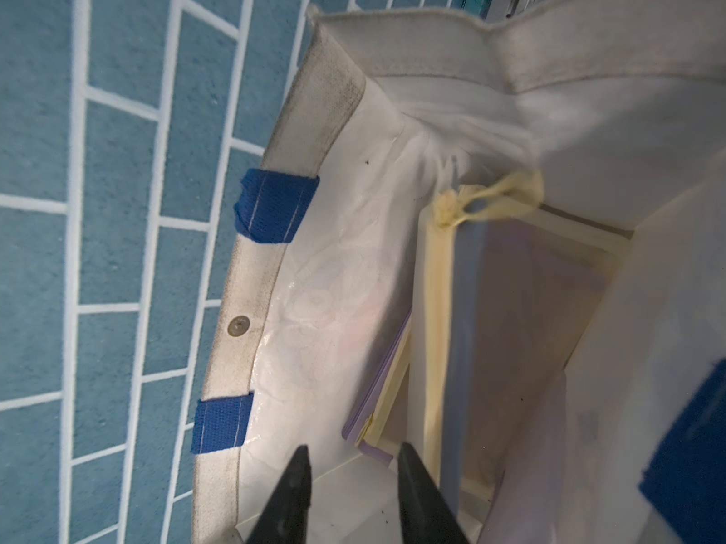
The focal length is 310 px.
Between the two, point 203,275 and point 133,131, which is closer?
point 133,131

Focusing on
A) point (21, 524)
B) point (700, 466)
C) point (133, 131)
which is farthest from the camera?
point (21, 524)

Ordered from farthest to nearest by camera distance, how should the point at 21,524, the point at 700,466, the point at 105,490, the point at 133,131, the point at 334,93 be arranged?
the point at 105,490
the point at 21,524
the point at 133,131
the point at 334,93
the point at 700,466

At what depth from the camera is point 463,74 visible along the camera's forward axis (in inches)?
4.26

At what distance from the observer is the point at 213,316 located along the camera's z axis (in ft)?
0.851

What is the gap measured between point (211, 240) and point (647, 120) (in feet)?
0.815

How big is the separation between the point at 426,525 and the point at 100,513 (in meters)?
0.335

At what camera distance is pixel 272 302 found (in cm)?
17.7

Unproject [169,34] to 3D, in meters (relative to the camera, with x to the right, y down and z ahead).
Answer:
(-0.115, -0.130, 0.177)

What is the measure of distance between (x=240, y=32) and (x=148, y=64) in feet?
0.208

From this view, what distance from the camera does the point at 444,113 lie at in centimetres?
14.3

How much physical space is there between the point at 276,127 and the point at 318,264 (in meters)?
0.078

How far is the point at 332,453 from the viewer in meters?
0.276

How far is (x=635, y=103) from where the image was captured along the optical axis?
0.095 metres

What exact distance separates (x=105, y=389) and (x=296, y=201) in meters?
0.207

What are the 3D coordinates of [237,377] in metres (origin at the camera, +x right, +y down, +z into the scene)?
(-0.079, 0.062, 0.186)

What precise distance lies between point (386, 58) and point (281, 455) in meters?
0.248

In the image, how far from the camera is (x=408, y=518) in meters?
0.082

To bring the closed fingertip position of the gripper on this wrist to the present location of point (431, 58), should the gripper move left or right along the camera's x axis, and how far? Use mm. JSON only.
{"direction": "right", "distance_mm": 28}

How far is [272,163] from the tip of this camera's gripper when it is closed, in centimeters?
11.2

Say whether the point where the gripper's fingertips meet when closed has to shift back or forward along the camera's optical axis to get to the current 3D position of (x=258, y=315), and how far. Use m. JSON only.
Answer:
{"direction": "forward", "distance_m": 0.082}

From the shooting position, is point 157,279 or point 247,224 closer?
point 247,224

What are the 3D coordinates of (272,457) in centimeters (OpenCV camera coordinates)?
(-6.9, 13.2, 22.5)

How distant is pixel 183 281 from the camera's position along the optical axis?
231 mm

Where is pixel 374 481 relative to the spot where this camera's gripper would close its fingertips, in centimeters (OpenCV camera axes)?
(1.4, 12.4, 17.9)

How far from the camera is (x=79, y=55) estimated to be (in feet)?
0.504
